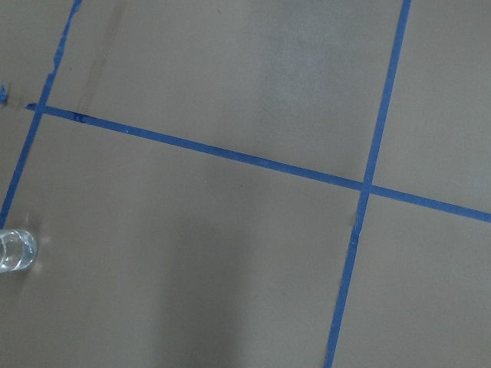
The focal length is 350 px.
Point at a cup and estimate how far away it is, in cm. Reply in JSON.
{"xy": [16, 251], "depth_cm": 38.5}
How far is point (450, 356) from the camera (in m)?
0.380
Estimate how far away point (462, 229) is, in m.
0.397
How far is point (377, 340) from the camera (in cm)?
38.4
